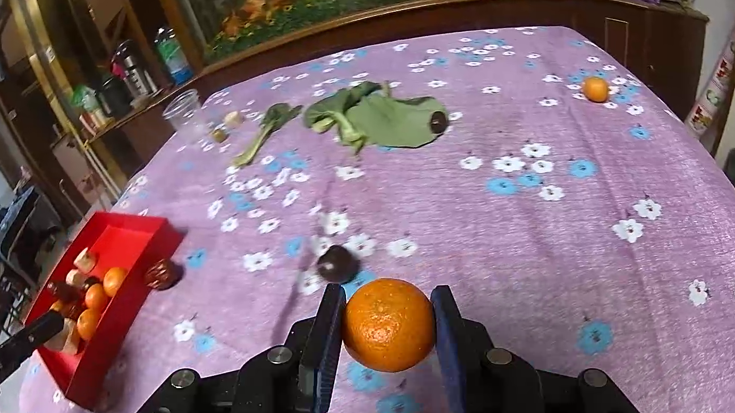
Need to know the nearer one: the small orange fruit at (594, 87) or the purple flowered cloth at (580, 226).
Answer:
the purple flowered cloth
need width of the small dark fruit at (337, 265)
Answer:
about 2.6cm
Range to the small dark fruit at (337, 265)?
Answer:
about 22.2cm
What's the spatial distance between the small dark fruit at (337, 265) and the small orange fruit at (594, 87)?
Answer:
about 34.6cm
